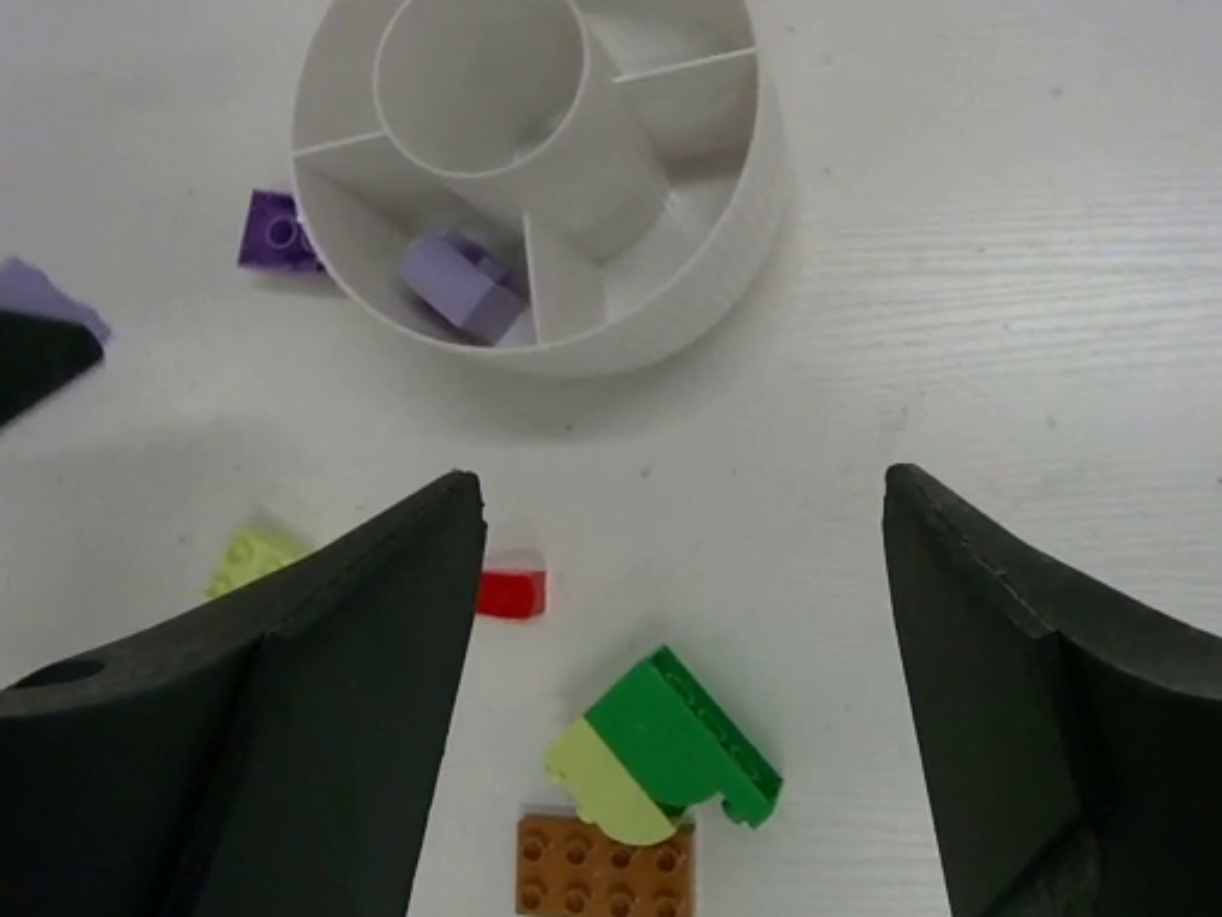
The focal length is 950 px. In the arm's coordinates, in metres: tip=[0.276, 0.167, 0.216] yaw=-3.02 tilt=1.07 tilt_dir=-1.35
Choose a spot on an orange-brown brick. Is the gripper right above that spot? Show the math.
Orange-brown brick: pixel (579, 874)
Where the gripper would land: (808, 519)
Error right in the image ≈ -0.083 m
Error up in the image ≈ -0.121 m
Image right, in the arm's axes = (cos(yaw), sin(yaw)) = (cos(-3.02), sin(-3.02)) = (-0.993, -0.121)
Image up, in the arm's axes = (-sin(yaw), cos(yaw)) = (0.121, -0.993)
Move = error right * image right + error up * image up = -0.083 * (-0.993, -0.121) + (-0.121) * (0.121, -0.993) = (0.068, 0.130) m
New position = tip + move = (0.276, 0.167) + (0.068, 0.130) = (0.344, 0.297) m
Length of the move = sqrt(0.068^2 + 0.130^2) = 0.147 m
Lined up (within 0.02 m)? 0.147 >= 0.02, so no
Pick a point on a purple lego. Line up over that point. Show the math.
Purple lego: pixel (462, 289)
Where the gripper would land: (808, 519)
Error right in the image ≈ -0.106 m
Error up in the image ≈ 0.075 m
Image right, in the arm's axes = (cos(yaw), sin(yaw)) = (cos(-3.02), sin(-3.02)) = (-0.993, -0.121)
Image up, in the arm's axes = (-sin(yaw), cos(yaw)) = (0.121, -0.993)
Move = error right * image right + error up * image up = -0.106 * (-0.993, -0.121) + 0.075 * (0.121, -0.993) = (0.114, -0.062) m
New position = tip + move = (0.276, 0.167) + (0.114, -0.062) = (0.390, 0.105) m
Length of the move = sqrt(0.114^2 + (-0.062)^2) = 0.130 m
Already lined up (within 0.02 m)? 0.130 >= 0.02, so no
